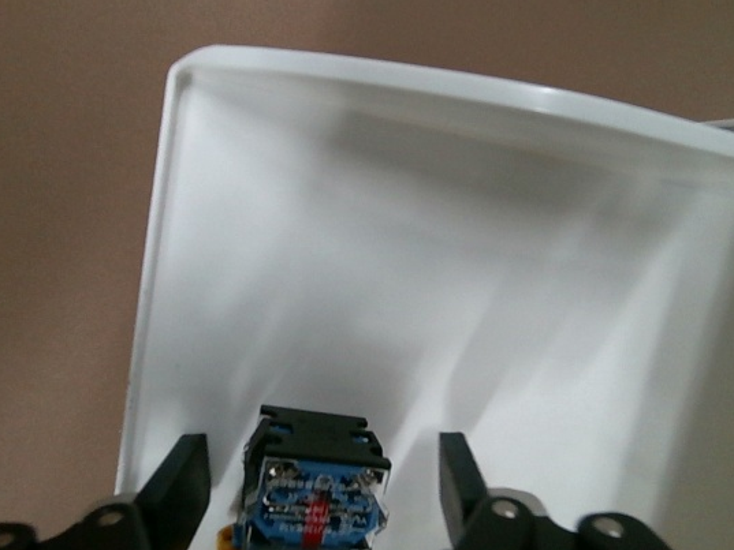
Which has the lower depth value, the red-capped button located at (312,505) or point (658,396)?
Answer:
the red-capped button located at (312,505)
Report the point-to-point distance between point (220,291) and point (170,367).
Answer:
roughly 0.026 metres
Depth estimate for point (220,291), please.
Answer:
roughly 0.153 metres
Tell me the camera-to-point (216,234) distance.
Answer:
roughly 0.149 metres
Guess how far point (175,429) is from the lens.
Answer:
roughly 0.156 metres
